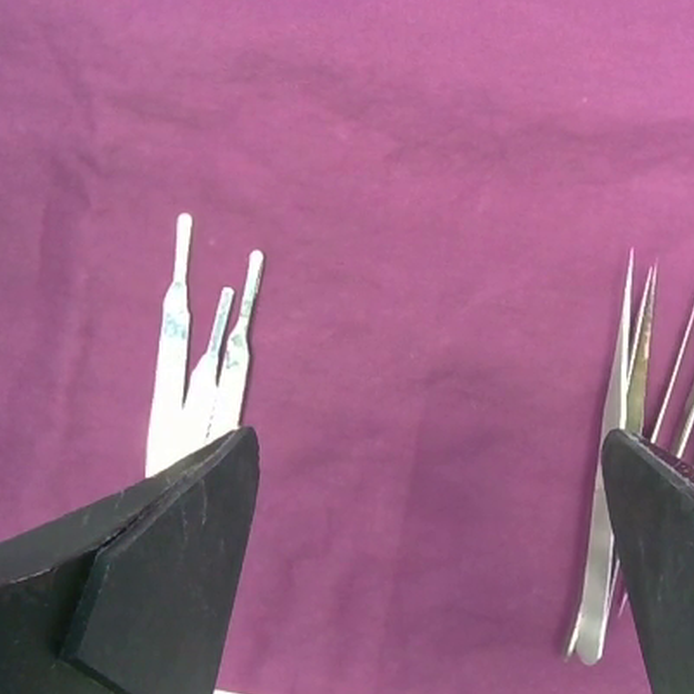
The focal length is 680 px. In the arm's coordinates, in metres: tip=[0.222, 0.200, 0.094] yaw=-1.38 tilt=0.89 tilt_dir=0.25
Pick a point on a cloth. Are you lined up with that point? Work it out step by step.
Cloth: pixel (443, 128)
Going straight down, the gripper lands at: (449, 421)
Offset right in the picture ~ -0.002 m
Offset up in the picture ~ 0.096 m
Picture right, in the arm's axes = (cos(yaw), sin(yaw)) = (cos(-1.38), sin(-1.38)) = (0.190, -0.982)
Picture up, in the arm's axes = (-sin(yaw), cos(yaw)) = (0.982, 0.190)
Move = offset right * picture right + offset up * picture up = -0.002 * (0.190, -0.982) + 0.096 * (0.982, 0.190) = (0.094, 0.020) m
New position = tip + move = (0.222, 0.200) + (0.094, 0.020) = (0.316, 0.220) m
Length of the move = sqrt(0.094**2 + 0.020**2) = 0.096 m
Lined up (within 0.02 m)? 0.096 >= 0.02, so no
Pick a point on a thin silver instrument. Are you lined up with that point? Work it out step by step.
Thin silver instrument: pixel (589, 630)
Going straight down, the gripper lands at: (449, 421)
Offset right in the picture ~ 0.046 m
Offset up in the picture ~ -0.068 m
Picture right, in the arm's axes = (cos(yaw), sin(yaw)) = (cos(-1.38), sin(-1.38)) = (0.190, -0.982)
Picture up, in the arm's axes = (-sin(yaw), cos(yaw)) = (0.982, 0.190)
Move = offset right * picture right + offset up * picture up = 0.046 * (0.190, -0.982) + (-0.068) * (0.982, 0.190) = (-0.058, -0.058) m
New position = tip + move = (0.222, 0.200) + (-0.058, -0.058) = (0.164, 0.142) m
Length of the move = sqrt((-0.058)**2 + (-0.058)**2) = 0.082 m
Lined up (within 0.02 m)? 0.082 >= 0.02, so no
